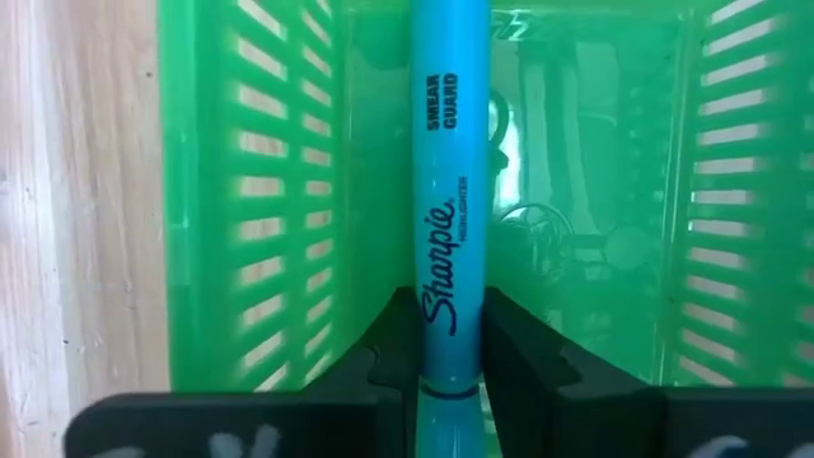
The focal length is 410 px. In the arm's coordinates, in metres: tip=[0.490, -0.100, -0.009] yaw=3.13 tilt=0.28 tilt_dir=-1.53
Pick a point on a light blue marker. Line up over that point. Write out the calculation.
Light blue marker: at (453, 191)
Going straight down, the gripper lands at: (447, 300)
Gap right in the picture ~ -0.001 m
Gap up in the picture ~ 0.029 m
Picture right, in the arm's axes = (cos(yaw), sin(yaw)) = (cos(3.13), sin(3.13)) = (-1.000, 0.012)
Picture up, in the arm's axes = (-sin(yaw), cos(yaw)) = (-0.012, -1.000)
Move = gap right * picture right + gap up * picture up = -0.001 * (-1.000, 0.012) + 0.029 * (-0.012, -1.000) = (0.001, -0.029) m
New position = tip + move = (0.490, -0.100) + (0.001, -0.029) = (0.491, -0.129) m
Length of the move = sqrt(0.001**2 + (-0.029)**2) = 0.029 m
Lined up to begin with (within 0.02 m)? 0.029 >= 0.02, so no
